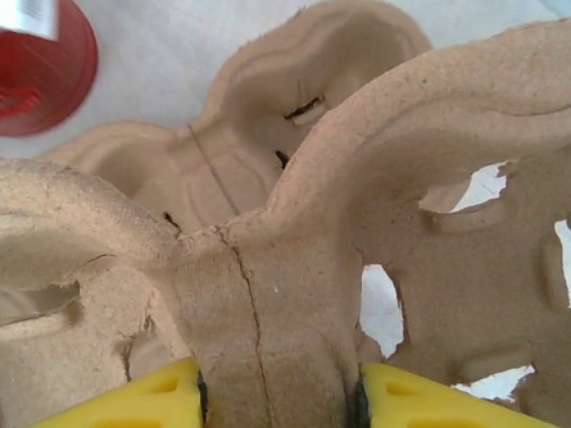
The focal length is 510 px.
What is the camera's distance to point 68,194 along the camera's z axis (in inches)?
2.88

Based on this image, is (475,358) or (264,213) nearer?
(264,213)

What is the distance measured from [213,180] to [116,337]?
0.350ft

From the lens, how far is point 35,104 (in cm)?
22.3

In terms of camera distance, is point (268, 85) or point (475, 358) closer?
point (475, 358)

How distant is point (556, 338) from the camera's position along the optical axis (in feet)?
0.395

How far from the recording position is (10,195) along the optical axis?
0.239ft

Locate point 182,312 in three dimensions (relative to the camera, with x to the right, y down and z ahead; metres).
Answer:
(-0.016, 0.015, 0.077)

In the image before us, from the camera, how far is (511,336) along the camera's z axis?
0.120 metres

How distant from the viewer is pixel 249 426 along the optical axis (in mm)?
77

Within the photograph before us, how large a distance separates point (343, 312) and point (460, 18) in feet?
0.922

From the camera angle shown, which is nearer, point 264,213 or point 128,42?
point 264,213

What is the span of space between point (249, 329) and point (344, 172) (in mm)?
28

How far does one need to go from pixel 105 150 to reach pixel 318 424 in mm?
160

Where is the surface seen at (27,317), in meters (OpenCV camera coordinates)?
(-0.056, 0.022, 0.109)

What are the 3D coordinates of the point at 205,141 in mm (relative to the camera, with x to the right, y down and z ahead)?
(-33, -30, 209)

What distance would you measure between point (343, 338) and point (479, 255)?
50mm

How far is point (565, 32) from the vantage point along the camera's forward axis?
77 mm

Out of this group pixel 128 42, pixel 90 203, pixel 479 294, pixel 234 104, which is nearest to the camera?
pixel 90 203

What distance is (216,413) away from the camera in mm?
77

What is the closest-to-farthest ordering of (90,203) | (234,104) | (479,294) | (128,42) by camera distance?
(90,203)
(479,294)
(234,104)
(128,42)

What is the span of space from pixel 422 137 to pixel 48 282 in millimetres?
78

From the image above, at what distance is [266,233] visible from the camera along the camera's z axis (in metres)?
0.077
